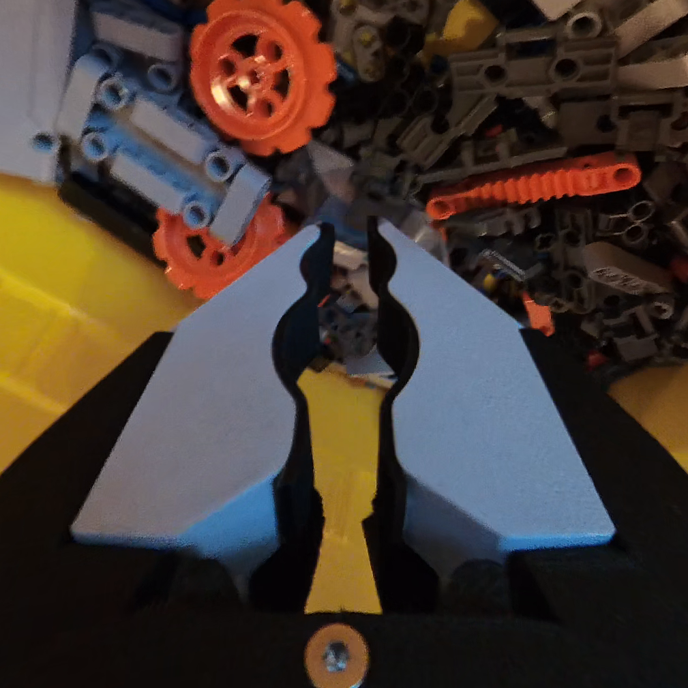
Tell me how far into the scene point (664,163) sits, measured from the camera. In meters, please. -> 0.138 meters
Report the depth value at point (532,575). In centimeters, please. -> 6.4 centimeters
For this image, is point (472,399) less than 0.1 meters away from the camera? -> yes
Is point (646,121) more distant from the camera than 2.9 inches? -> yes
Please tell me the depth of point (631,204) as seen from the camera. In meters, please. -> 0.146 meters
